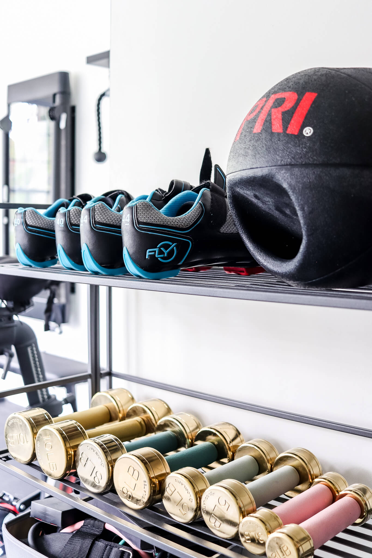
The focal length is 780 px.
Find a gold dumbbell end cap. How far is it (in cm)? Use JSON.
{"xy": [140, 477], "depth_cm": 88.0}
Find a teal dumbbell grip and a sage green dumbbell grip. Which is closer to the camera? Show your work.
Teal dumbbell grip: at (155, 442), depth ≈ 102.7 cm
Sage green dumbbell grip: at (273, 485), depth ≈ 88.8 cm
Depths: 88.8 < 102.7
Closer: sage green dumbbell grip
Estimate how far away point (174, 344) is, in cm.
117.1
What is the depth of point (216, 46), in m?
1.066
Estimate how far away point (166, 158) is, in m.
1.147
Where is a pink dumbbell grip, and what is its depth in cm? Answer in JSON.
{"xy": [304, 505], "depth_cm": 84.7}
